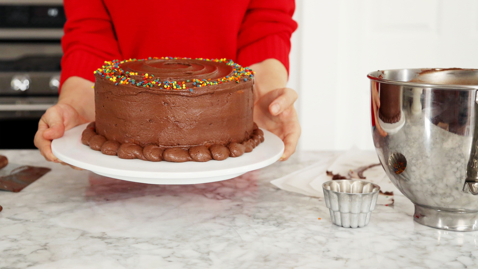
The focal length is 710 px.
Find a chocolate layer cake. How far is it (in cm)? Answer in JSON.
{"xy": [173, 111], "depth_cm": 98.7}
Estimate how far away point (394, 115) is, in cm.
85.5
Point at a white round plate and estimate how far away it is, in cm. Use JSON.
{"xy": [164, 168], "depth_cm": 90.8}
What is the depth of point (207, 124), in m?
1.000
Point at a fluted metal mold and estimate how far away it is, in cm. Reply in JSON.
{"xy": [350, 201], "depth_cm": 87.2}
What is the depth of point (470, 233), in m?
0.865
